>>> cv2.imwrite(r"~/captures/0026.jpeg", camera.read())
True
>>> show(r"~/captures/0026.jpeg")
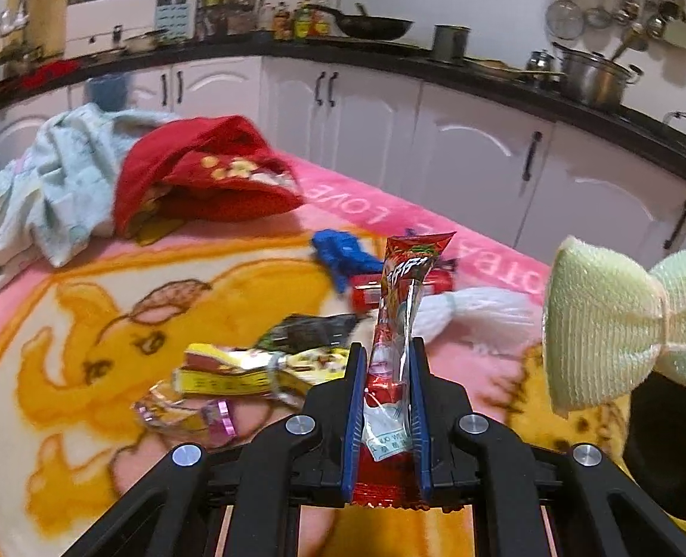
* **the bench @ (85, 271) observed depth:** 33.0 cm.
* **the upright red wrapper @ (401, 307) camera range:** 12.0 cm.
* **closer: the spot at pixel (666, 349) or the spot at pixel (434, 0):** The spot at pixel (666, 349).
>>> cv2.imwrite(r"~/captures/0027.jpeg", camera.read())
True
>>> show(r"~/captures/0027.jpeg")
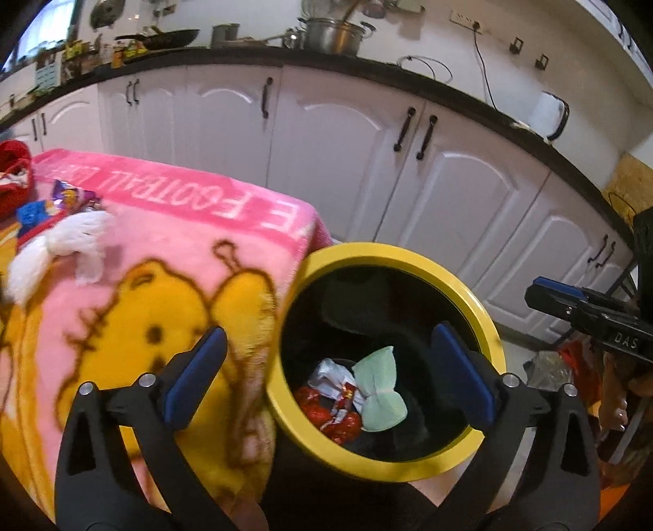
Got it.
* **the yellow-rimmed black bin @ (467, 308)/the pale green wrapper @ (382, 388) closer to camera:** The yellow-rimmed black bin.
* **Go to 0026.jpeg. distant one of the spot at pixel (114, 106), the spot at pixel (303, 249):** The spot at pixel (114, 106).
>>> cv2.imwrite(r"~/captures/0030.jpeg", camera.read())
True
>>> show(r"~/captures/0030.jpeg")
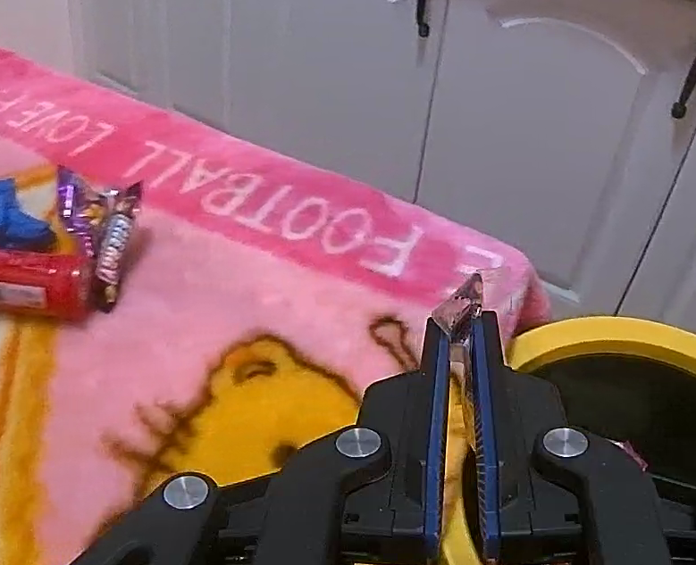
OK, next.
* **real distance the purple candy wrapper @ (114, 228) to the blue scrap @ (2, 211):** 8.9 cm.
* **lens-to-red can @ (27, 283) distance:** 26.7 cm.
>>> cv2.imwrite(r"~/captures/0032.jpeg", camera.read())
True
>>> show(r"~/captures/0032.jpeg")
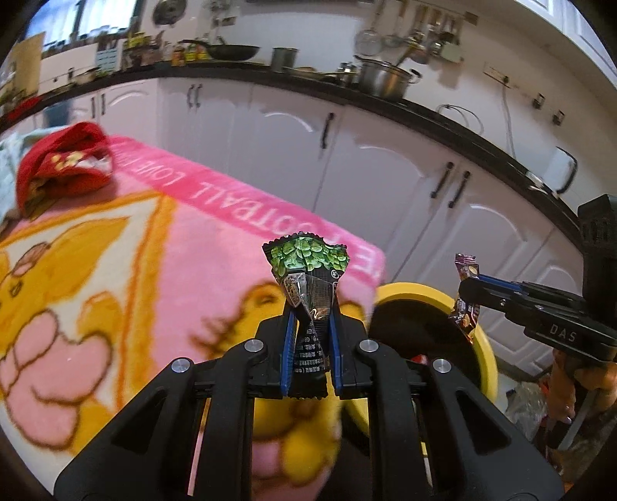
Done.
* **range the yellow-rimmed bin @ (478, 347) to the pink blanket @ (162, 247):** 48.5 cm.
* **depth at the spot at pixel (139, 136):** 110.2 cm.
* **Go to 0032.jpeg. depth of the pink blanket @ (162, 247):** 23.9 cm.
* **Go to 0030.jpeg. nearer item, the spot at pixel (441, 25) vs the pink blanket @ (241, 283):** The pink blanket @ (241, 283).
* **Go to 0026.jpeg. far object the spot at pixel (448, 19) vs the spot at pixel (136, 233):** The spot at pixel (448, 19).
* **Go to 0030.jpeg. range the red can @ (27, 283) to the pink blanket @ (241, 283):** 12.6 cm.
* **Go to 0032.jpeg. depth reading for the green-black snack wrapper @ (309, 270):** 10.2 cm.
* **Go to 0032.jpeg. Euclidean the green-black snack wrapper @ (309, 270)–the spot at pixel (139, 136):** 161.9 cm.
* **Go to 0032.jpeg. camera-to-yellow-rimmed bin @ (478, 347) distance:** 29.2 cm.
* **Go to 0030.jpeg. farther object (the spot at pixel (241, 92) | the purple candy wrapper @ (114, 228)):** The spot at pixel (241, 92).
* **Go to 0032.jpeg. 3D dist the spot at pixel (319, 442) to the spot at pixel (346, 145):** 75.6 cm.
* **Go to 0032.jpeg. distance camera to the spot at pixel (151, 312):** 17.8 cm.
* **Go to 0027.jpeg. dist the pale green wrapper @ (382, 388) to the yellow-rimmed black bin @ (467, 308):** 17.1 cm.
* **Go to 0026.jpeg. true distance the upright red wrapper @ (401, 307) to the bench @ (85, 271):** 36.9 cm.
